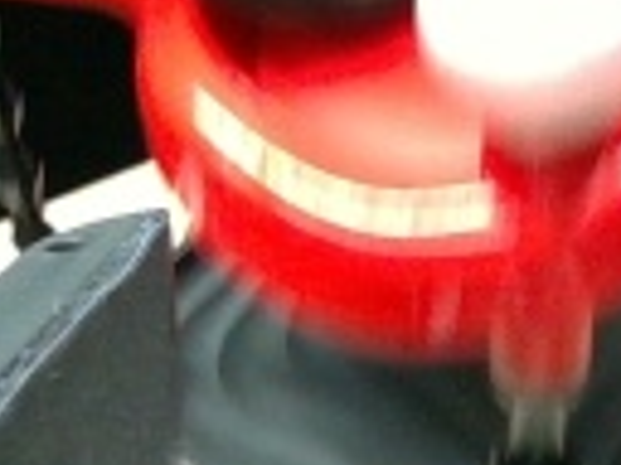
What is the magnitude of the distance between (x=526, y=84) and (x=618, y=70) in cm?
1.0

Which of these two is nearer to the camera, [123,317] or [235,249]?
[123,317]

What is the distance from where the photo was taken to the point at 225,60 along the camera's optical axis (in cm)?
16.7

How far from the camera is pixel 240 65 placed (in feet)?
0.548

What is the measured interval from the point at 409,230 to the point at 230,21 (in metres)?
0.053

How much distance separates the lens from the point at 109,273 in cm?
8.8

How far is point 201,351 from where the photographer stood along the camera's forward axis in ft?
1.363

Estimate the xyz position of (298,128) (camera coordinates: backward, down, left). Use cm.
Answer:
(-15.7, -1.5, 0.1)

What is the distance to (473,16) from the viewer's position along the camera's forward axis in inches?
4.33

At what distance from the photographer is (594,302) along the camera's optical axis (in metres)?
0.139

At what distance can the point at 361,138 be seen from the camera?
15.4 cm

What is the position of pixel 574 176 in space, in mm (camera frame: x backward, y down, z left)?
(-128, -7, -33)

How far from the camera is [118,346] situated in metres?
0.089

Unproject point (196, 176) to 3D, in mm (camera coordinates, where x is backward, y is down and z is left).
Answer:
(-160, -8, 16)

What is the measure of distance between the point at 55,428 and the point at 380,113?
0.089 m

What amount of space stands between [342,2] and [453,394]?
223 millimetres

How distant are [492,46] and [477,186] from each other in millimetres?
33

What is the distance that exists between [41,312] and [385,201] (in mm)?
68

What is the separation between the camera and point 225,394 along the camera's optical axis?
0.396 meters
